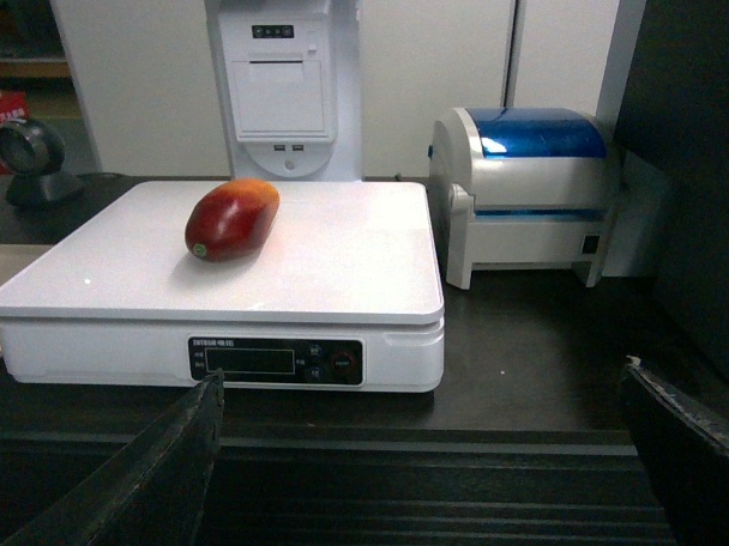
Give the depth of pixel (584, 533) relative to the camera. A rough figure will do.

41 cm

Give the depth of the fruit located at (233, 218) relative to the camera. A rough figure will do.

39 cm

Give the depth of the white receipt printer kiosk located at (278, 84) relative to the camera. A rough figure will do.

57 cm

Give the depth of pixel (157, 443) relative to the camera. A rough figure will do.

8 cm

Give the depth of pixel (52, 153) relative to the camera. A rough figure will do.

75 cm

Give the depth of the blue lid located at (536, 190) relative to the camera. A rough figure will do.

48 cm

